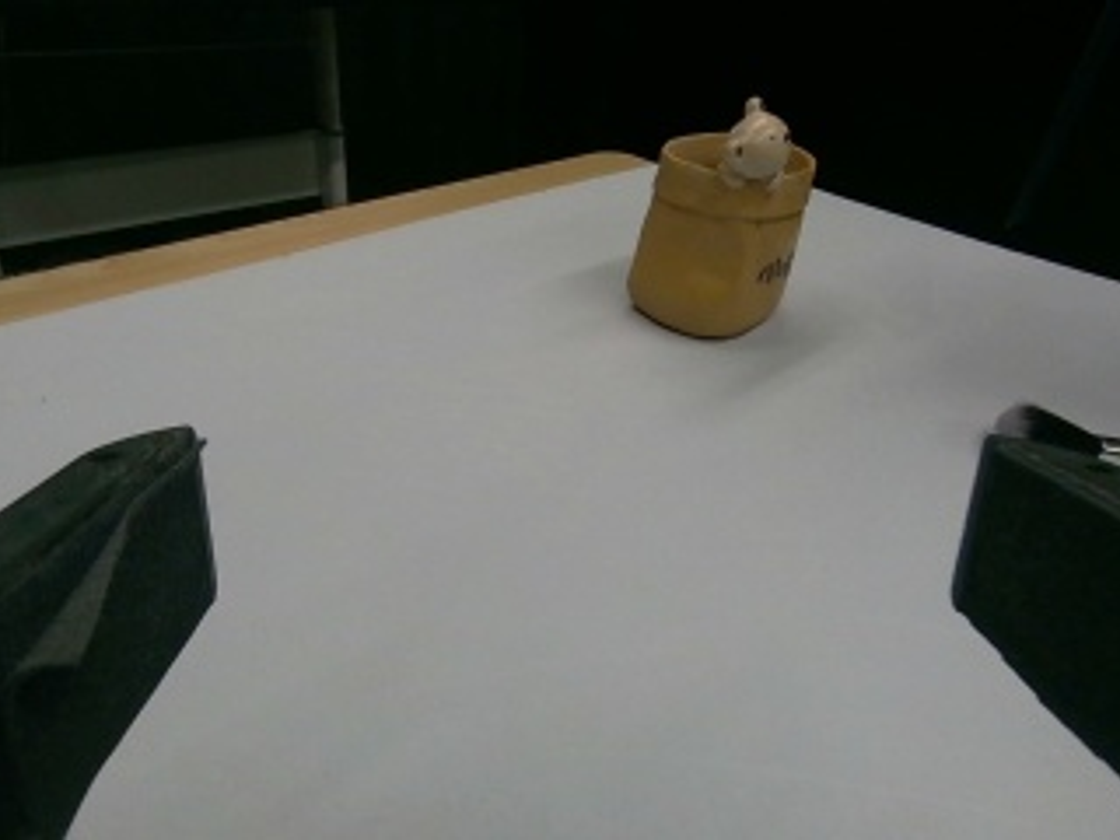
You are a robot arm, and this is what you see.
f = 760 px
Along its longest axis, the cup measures 0.11 m.
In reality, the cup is 0.07 m wide.
